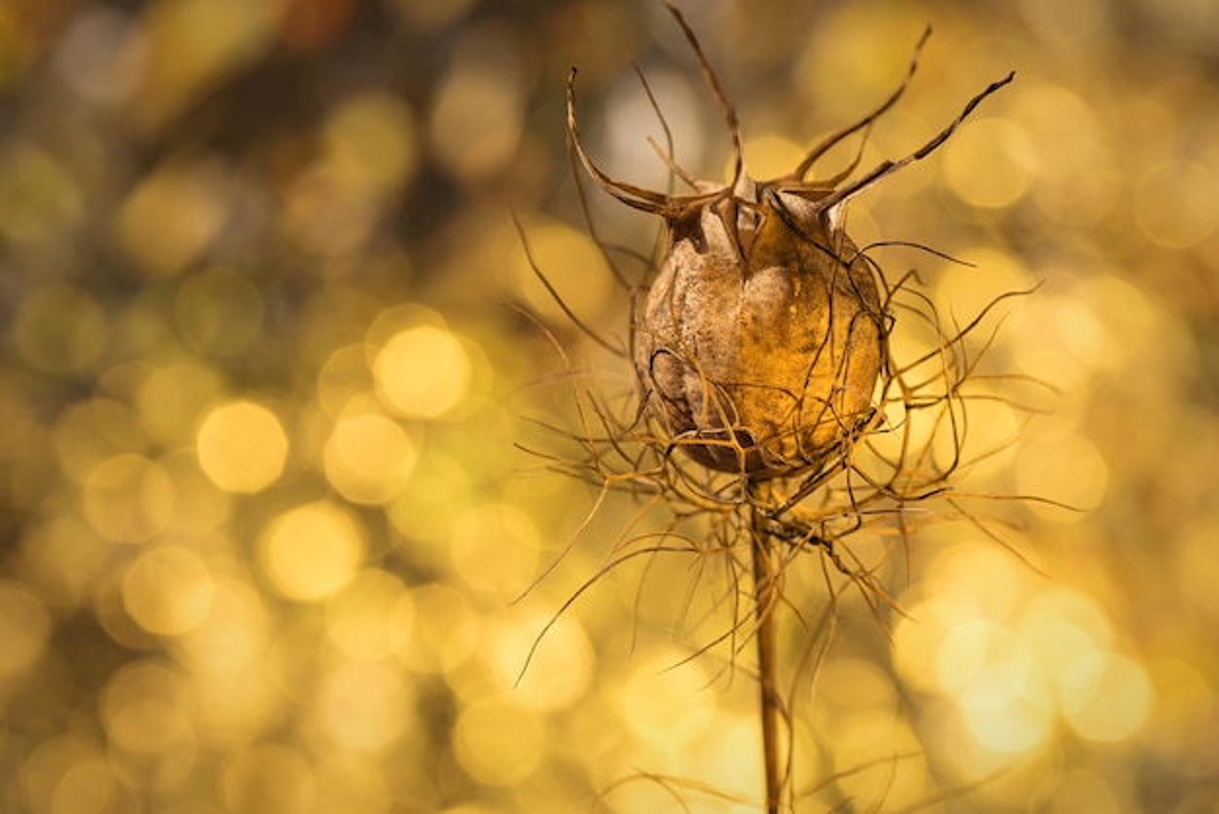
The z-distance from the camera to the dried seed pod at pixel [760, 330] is 15.4 cm.
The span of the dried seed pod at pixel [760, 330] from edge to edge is 2.1 cm.
